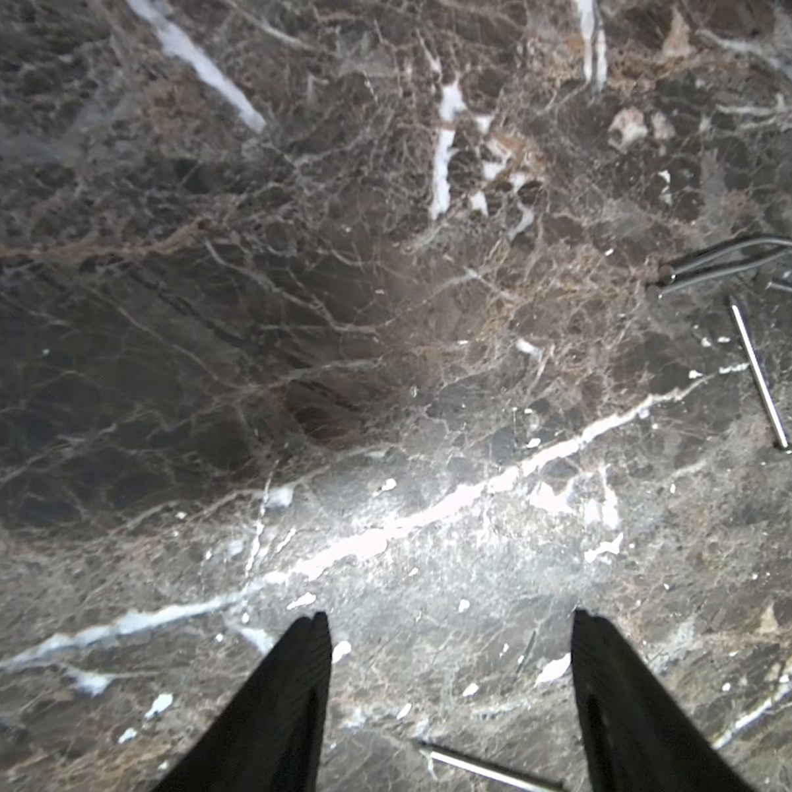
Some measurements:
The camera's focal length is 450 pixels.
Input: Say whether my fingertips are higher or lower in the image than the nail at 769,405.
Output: lower
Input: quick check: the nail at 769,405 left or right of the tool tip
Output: right
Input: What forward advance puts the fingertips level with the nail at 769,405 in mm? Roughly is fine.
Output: 108
